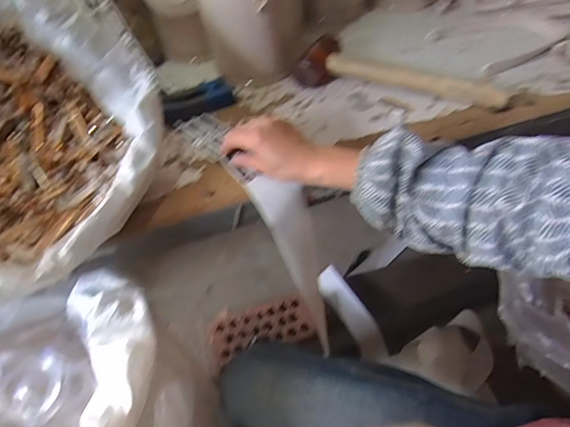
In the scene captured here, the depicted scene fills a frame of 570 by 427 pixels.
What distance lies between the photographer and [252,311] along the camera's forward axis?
0.94 meters

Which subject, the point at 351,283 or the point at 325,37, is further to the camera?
the point at 351,283

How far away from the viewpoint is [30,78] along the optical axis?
50.6 centimetres

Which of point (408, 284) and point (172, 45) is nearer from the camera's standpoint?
point (172, 45)

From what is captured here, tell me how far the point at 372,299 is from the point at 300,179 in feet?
2.02

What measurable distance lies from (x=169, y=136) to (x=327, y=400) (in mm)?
390

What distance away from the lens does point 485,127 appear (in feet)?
1.72

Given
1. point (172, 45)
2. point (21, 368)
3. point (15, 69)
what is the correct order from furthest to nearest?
point (172, 45)
point (15, 69)
point (21, 368)

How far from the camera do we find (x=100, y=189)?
0.43 meters

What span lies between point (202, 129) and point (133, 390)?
0.34 metres

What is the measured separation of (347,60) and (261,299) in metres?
0.82

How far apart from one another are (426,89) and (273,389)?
44.1 centimetres

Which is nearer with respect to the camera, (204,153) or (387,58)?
(204,153)

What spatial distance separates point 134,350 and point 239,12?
45.9 centimetres

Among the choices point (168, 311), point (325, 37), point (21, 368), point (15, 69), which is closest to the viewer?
point (21, 368)

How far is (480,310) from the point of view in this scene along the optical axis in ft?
3.02

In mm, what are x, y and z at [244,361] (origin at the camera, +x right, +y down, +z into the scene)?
(-48, 179, 482)

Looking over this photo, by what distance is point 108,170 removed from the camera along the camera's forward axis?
444 millimetres

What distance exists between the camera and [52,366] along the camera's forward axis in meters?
0.42

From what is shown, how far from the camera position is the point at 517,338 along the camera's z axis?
0.55 metres

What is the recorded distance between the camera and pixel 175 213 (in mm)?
449

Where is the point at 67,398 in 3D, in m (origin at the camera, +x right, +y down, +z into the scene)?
(-0.222, 0.190, 0.407)

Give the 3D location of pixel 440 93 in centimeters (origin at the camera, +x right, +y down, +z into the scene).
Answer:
(21.2, -16.4, 54.8)
